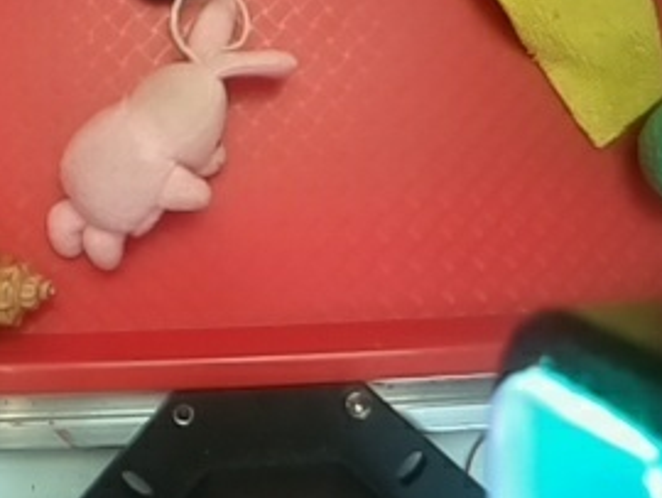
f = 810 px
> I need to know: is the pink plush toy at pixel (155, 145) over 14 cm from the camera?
Yes
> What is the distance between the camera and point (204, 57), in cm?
I'd estimate 29.9 cm.
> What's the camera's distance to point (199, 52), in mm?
Roughly 301 mm.
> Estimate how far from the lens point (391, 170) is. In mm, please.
320 mm or so.
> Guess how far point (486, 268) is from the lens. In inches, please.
The camera is 12.8 in from point (486, 268).
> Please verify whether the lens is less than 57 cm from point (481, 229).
Yes
